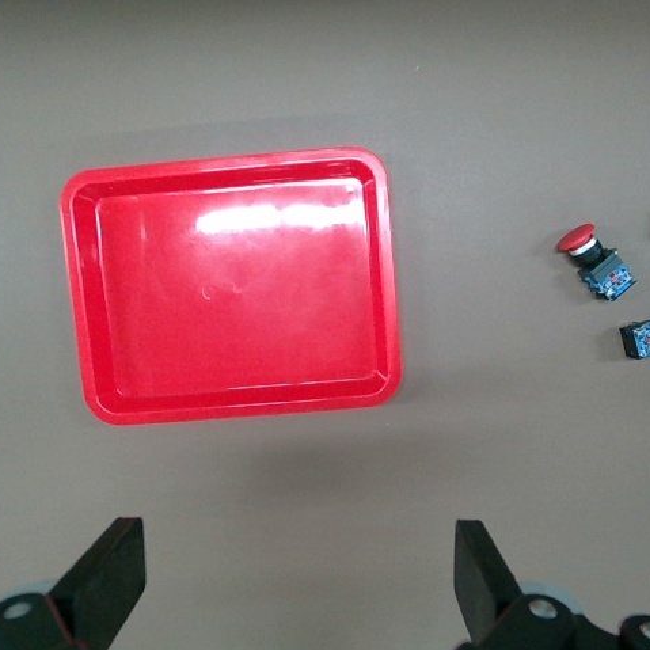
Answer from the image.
sideways and vertical correction to aim the gripper at the shallow red plastic tray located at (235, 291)? Answer in a sentence.
Move 95 mm to the left and 70 mm up.
Given the gripper's current pointing direction, how far ahead of the fingertips is the shallow red plastic tray? Tell me briefly.
About 405 mm, forward only.
